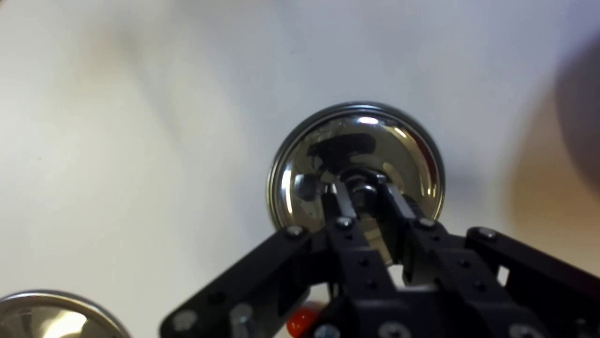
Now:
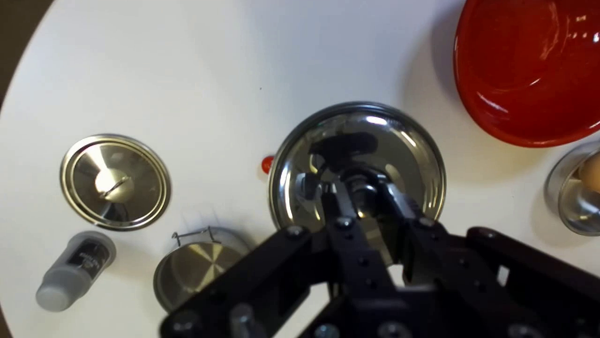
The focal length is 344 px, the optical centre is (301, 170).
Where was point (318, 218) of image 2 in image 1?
moved
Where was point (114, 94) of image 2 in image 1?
[35, 230]
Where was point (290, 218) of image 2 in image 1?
moved
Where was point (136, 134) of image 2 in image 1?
[75, 288]
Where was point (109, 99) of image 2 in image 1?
[28, 239]
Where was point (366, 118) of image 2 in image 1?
moved
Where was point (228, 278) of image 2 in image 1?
on the gripper
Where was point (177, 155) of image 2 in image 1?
[143, 316]
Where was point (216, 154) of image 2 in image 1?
hidden
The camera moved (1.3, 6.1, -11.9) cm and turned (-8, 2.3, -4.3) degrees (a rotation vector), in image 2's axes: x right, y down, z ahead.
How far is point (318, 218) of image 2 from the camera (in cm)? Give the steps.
Same point in image 1: it moved, so can't triangulate
Depth ≈ 18.0 cm
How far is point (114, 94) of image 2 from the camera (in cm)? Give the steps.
Same point in image 1: (35, 230)
Lens distortion: small
Without the rotation = (35, 230) rotated by (8, -2.3, 4.3) degrees = (13, 162)
Disparity in x = 13 − 114 = -101 px
Pixels from centre = 13 − 301 = -288 px
Depth = (focal length × move right − pixels from centre × move ahead) ÷ disparity = (344 × 1.3 − (-288) × (-11.9)) ÷ (-101) = (447.2 − 3427.2) ÷ (-101) = -2980 ÷ (-101) = 29.5 cm
